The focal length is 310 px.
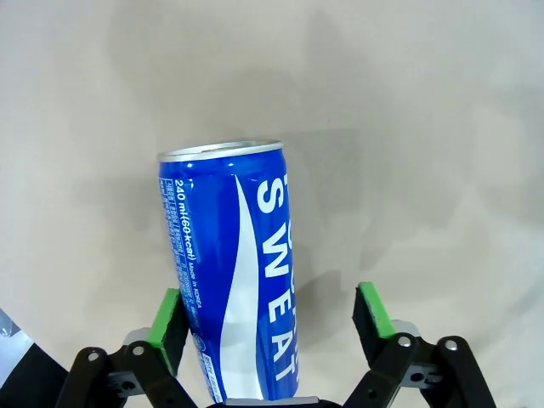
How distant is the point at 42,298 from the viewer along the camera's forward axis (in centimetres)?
17.7

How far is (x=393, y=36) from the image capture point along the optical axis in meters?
0.13

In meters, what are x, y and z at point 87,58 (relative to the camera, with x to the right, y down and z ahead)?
(-0.100, -0.082, 0.133)

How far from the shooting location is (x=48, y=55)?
13.2 centimetres

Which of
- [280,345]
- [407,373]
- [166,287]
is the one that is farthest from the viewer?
[166,287]

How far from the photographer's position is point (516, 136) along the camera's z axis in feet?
0.44

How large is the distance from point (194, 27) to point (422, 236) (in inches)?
6.26

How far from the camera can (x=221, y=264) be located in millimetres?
107

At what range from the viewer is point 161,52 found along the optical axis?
0.13 m

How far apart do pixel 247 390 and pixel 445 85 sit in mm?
177

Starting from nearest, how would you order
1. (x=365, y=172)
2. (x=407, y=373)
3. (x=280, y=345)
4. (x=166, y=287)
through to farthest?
(x=407, y=373)
(x=280, y=345)
(x=365, y=172)
(x=166, y=287)

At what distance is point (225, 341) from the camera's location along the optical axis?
0.12 metres

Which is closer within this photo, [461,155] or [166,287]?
[461,155]

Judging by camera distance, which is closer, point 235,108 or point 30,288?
point 235,108

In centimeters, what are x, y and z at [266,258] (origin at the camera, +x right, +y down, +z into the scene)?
(-0.2, 1.8, 11.1)

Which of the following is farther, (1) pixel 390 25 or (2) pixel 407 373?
(1) pixel 390 25

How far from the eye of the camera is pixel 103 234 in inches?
6.27

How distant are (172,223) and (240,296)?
0.121 feet

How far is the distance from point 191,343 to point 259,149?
5.50 inches

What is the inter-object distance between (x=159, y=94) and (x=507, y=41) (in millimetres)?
196

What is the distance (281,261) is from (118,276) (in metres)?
0.11

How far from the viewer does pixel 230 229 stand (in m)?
0.10

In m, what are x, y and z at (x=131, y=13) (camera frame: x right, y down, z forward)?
(-0.073, -0.102, 0.127)
